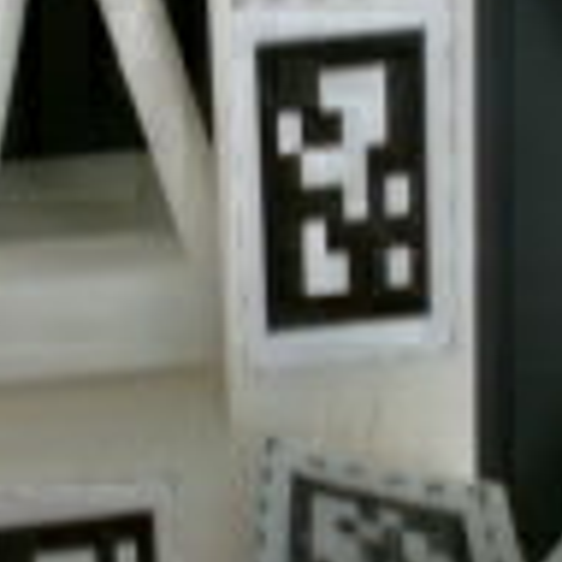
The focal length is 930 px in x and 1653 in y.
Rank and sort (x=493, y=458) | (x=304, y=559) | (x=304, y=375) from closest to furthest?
(x=304, y=559) < (x=304, y=375) < (x=493, y=458)

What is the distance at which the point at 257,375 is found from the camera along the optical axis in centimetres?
11.7

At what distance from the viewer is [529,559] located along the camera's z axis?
0.738ft

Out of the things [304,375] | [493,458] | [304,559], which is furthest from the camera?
[493,458]

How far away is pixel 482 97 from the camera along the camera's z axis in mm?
207

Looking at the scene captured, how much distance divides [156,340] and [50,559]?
0.069 ft

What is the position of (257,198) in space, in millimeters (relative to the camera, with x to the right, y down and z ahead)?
(-3, -6, 114)

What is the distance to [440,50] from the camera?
0.365 feet

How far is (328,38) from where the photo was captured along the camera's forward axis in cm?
11.1

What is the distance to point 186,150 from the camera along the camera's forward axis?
0.403 ft

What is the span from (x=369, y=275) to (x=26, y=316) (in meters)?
0.047

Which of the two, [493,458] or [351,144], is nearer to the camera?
[351,144]

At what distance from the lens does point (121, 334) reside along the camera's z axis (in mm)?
127

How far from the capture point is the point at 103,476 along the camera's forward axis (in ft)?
0.393

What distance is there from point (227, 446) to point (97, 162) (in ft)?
0.318

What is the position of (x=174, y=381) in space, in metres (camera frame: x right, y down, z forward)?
(-0.014, 0.008, 0.126)

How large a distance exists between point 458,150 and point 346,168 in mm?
14

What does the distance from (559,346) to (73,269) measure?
5.06 inches

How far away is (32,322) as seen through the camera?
5.02 inches

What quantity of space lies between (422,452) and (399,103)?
0.084 feet

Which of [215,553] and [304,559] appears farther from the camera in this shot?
[215,553]

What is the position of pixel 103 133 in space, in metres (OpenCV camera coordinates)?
(-0.039, -0.018, 0.210)
